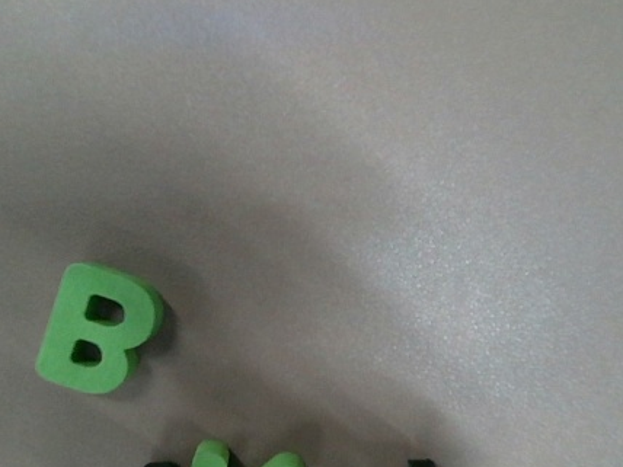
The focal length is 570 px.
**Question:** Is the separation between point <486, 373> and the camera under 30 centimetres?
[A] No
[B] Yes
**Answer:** B

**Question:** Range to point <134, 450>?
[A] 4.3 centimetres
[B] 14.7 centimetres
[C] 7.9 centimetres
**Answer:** B

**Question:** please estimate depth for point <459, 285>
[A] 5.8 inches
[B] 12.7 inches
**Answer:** A

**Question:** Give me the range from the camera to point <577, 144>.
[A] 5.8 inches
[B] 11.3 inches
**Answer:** A

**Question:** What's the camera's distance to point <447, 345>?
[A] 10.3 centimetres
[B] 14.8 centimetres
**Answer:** B

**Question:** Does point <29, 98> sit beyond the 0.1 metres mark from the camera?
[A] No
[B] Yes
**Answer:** B

